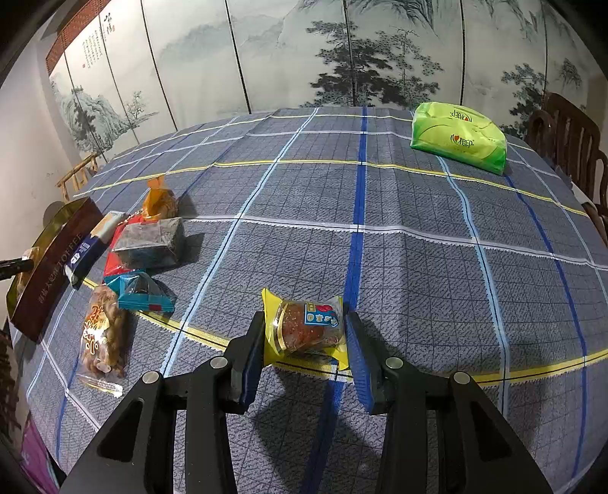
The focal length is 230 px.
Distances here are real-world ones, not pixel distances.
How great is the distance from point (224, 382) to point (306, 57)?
1060 millimetres

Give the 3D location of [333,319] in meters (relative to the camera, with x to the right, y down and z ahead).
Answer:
(0.014, 0.029, 0.107)

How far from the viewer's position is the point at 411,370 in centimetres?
6.9

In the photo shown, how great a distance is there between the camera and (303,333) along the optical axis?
102 millimetres

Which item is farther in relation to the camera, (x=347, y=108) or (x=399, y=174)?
(x=347, y=108)

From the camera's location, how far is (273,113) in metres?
0.45

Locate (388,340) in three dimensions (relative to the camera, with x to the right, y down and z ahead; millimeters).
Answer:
(47, 46, 118)

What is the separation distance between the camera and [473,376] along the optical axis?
0.305ft

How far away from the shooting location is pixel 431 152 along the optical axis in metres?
0.25

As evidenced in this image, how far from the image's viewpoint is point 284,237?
18.2 centimetres

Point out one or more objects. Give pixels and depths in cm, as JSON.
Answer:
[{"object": "yellow cake packet", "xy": [306, 328], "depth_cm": 10.3}]

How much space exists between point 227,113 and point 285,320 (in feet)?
3.96

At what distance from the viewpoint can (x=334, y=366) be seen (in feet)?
0.37

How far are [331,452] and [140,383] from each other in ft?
0.30

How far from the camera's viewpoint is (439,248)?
15.5 centimetres

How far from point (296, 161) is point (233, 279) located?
0.17 m

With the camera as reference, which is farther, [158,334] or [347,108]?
[347,108]

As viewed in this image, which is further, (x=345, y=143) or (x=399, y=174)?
(x=345, y=143)
